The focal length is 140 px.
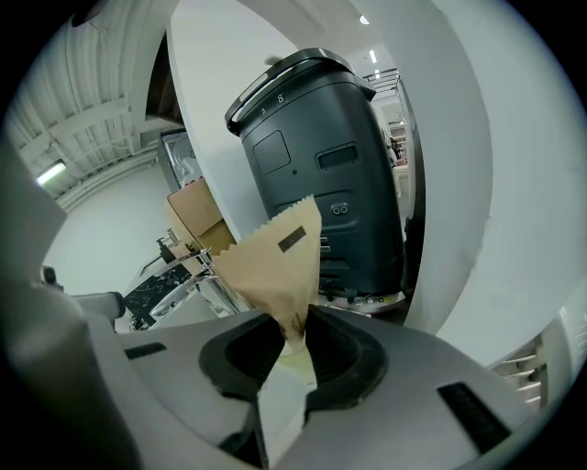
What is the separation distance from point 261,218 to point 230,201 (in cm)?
22.1

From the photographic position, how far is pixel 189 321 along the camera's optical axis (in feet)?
1.023

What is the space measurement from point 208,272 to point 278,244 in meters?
0.189

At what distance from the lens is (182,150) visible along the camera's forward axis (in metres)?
1.069

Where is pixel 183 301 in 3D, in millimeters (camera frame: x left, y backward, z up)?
(314, -308, -187)

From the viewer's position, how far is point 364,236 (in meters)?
0.439

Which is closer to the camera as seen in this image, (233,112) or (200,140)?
(233,112)

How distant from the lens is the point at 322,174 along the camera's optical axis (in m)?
0.408

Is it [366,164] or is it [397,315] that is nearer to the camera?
[366,164]

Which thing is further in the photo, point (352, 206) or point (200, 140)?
point (200, 140)

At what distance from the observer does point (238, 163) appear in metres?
0.708

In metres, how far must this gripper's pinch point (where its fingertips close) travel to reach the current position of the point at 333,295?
0.644

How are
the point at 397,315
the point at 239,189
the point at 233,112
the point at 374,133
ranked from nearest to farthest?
the point at 374,133
the point at 233,112
the point at 397,315
the point at 239,189

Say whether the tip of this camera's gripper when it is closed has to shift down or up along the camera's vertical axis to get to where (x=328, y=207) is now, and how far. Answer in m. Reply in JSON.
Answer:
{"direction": "up", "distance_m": 0.148}

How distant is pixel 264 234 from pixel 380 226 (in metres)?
0.448

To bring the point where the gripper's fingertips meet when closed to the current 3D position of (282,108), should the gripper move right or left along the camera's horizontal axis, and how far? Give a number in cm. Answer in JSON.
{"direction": "left", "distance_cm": 3.0}

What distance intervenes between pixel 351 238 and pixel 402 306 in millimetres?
424

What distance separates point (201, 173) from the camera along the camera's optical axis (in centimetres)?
124.4

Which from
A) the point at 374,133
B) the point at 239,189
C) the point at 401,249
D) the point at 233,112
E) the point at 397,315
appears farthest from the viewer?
the point at 239,189

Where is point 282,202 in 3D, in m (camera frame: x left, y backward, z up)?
(0.051, -0.542, 0.132)

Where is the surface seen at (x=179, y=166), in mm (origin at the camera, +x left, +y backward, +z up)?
(1167, -1074, 696)

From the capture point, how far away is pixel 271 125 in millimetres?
394

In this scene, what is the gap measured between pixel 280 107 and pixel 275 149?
139 mm

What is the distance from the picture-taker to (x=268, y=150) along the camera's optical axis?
450 mm

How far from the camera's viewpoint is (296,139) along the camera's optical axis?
38.5 cm

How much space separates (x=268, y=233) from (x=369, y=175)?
1.309ft

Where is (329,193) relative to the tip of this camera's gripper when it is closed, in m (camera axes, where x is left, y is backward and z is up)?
(-0.119, -0.320, 0.188)
